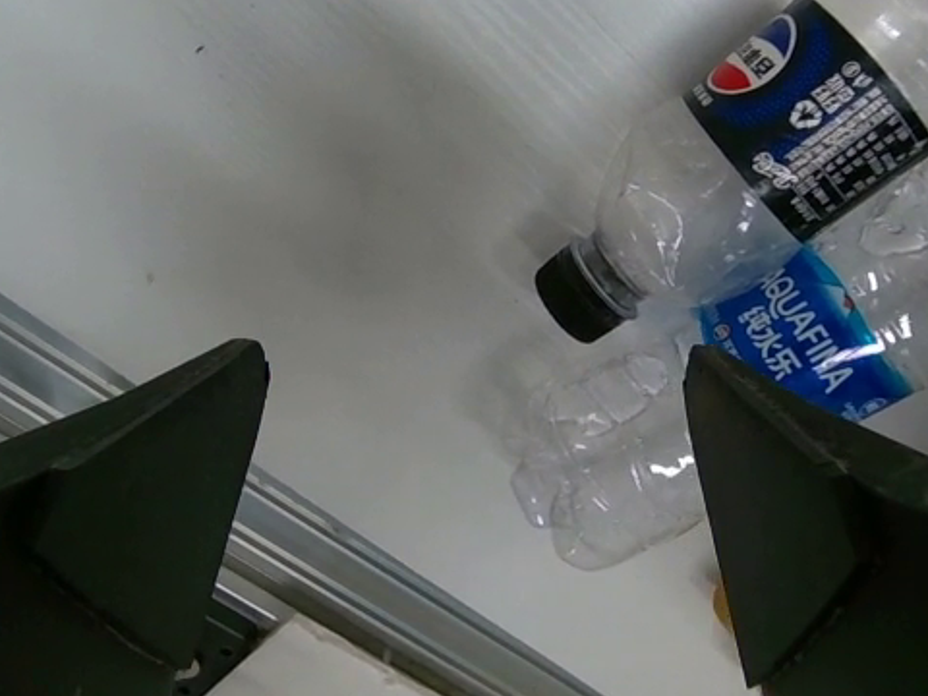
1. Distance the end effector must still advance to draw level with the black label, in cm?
6.6
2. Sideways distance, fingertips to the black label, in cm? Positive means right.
8.2
